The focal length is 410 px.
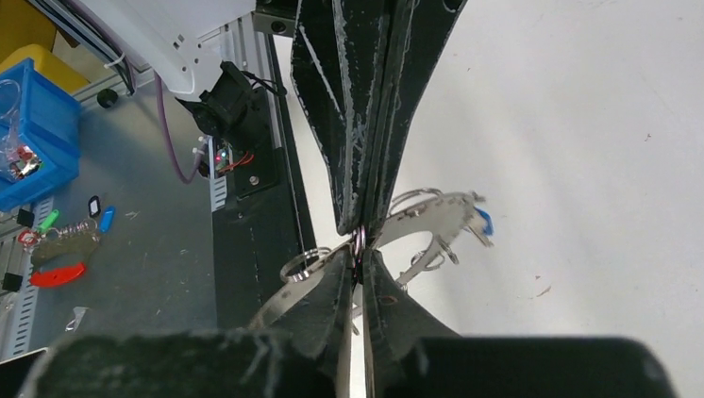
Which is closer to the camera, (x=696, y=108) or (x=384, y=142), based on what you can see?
(x=384, y=142)

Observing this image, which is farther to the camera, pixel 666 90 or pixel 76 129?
pixel 76 129

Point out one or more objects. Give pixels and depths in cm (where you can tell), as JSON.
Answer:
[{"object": "blue-headed key", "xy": [488, 226], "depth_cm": 46.3}, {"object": "blue bin", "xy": [18, 141], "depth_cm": 75.5}, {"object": "keyring", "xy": [433, 217]}]

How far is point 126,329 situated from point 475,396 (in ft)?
2.174

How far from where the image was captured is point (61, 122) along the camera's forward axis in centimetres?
78.9

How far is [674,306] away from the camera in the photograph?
37.2 cm

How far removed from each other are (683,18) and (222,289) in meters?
0.682

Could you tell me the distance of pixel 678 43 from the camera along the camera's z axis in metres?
0.484

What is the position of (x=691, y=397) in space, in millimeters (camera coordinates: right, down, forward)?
(296, 174, 340)

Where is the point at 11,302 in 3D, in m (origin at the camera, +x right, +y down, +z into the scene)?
(-0.569, 0.173, 0.685)

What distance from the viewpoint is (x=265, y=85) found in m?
0.657

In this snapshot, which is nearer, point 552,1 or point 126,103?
point 552,1

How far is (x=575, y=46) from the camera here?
1.740ft

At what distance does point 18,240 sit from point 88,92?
32.8 cm

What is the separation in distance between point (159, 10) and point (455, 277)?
1.463ft

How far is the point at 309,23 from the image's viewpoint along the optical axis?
152 mm

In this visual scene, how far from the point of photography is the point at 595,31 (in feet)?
1.737

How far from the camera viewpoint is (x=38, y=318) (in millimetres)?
648
